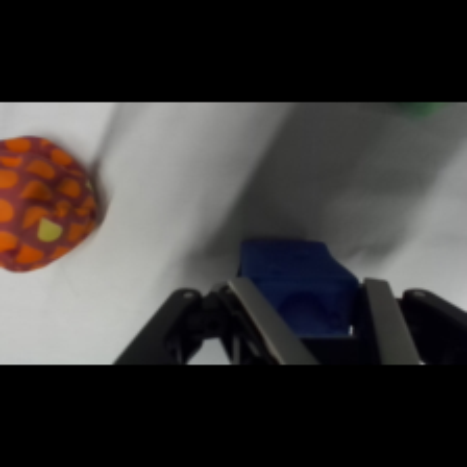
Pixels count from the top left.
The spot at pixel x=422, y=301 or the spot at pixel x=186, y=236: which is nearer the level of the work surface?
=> spot at pixel x=186, y=236
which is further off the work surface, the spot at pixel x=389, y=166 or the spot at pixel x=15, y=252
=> spot at pixel x=15, y=252
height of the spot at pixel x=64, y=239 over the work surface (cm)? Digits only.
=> 4.0
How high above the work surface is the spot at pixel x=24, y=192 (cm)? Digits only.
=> 4.8
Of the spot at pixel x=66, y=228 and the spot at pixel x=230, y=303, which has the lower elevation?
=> spot at pixel x=66, y=228
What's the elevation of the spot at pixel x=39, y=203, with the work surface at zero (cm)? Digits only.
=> 4.7
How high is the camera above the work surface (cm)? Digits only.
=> 16.2
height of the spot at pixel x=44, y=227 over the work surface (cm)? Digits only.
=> 4.8
